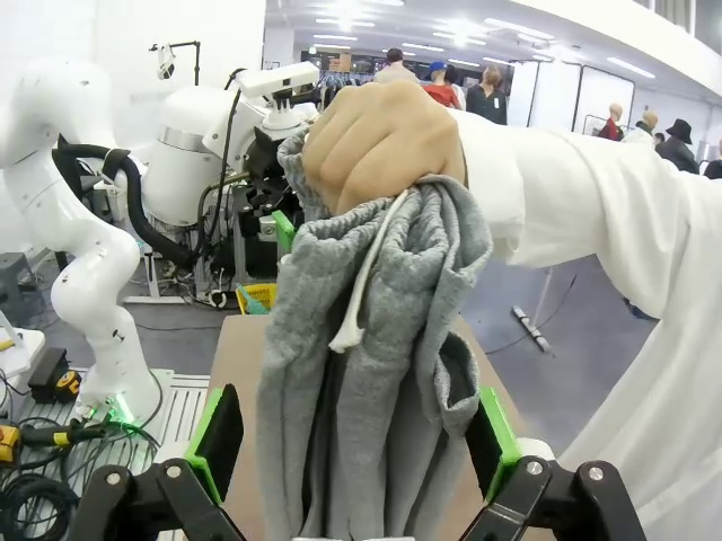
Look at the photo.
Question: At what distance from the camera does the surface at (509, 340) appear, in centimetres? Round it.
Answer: 243 cm

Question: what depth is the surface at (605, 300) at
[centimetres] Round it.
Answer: 299 cm

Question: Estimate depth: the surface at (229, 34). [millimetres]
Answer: 3238 mm

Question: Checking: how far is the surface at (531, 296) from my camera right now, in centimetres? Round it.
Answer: 295 cm

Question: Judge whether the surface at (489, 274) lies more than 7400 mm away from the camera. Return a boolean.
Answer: false

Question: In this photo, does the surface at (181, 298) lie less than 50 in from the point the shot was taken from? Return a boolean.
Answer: false

